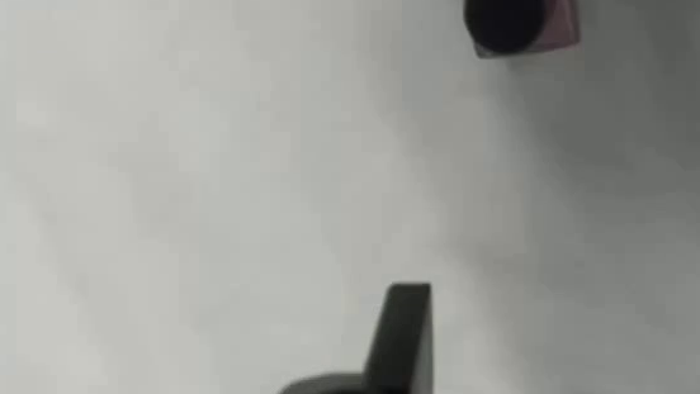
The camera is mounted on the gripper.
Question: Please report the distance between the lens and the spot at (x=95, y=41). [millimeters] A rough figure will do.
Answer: 303

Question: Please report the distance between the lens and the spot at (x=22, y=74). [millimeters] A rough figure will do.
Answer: 312

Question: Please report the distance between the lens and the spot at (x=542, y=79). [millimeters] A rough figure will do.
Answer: 268

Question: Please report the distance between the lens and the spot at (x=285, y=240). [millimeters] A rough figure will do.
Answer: 305

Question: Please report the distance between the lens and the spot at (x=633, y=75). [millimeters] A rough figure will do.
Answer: 261

